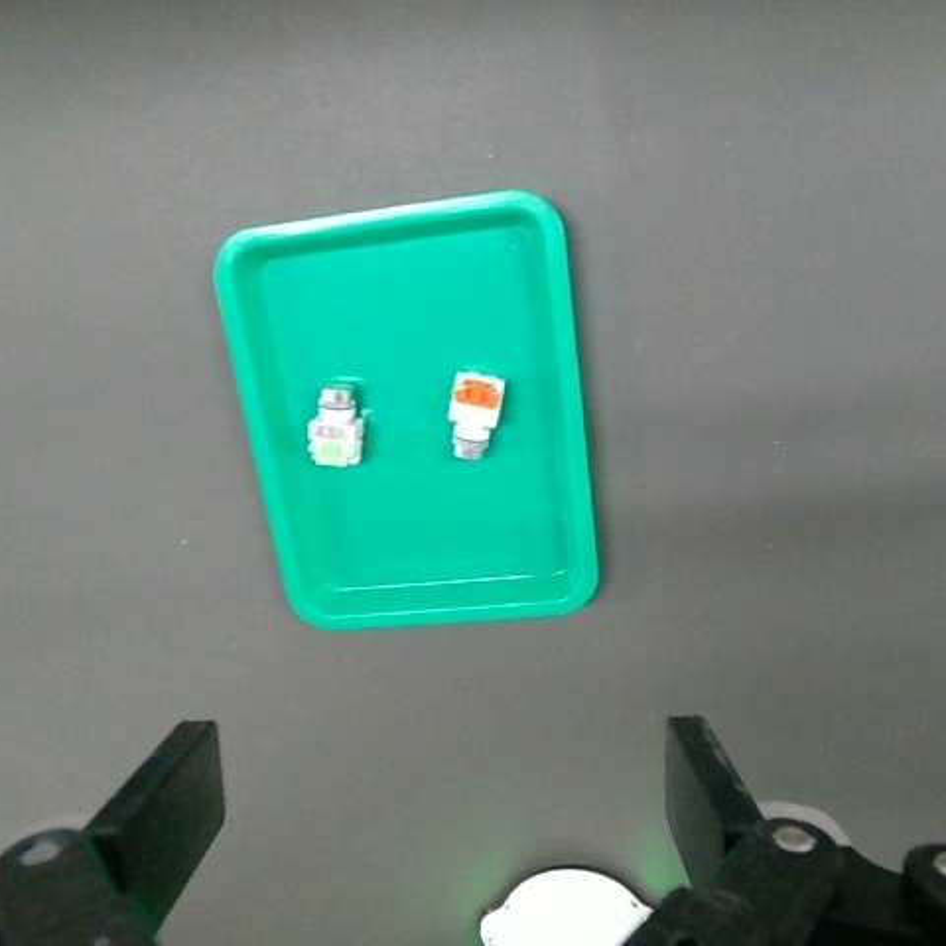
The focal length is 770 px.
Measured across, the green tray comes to 26.3 centimetres.
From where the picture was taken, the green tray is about 59.2 centimetres away.
